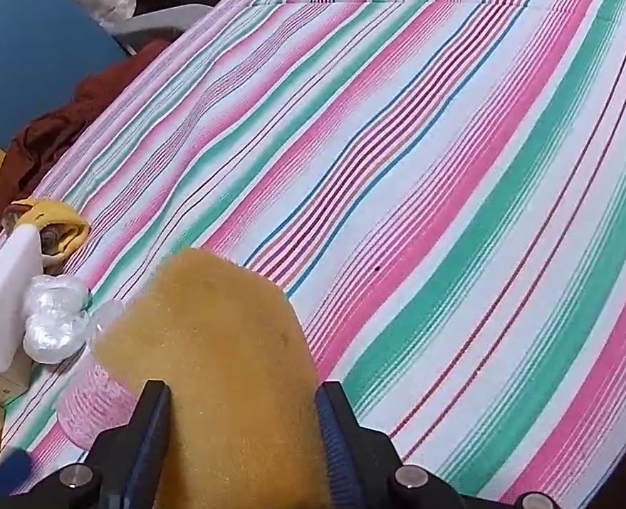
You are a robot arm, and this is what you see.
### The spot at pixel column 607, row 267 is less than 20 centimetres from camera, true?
yes

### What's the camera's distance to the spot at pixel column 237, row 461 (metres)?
around 0.094 metres

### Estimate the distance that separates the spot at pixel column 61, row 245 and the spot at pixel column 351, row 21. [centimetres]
around 27.8 centimetres

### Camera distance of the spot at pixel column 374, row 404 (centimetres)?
around 13.2 centimetres

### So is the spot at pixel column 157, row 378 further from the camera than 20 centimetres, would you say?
no

